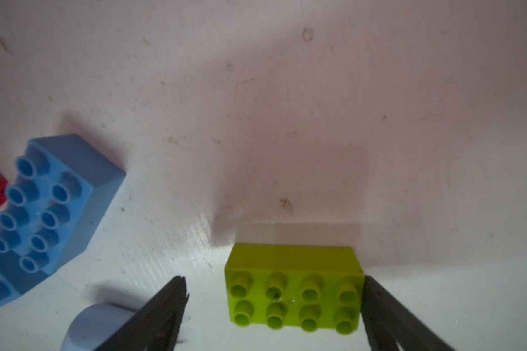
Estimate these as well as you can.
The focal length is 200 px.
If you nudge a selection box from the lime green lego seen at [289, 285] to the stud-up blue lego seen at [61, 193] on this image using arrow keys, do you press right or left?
left
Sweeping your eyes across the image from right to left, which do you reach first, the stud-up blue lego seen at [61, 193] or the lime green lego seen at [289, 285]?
the lime green lego
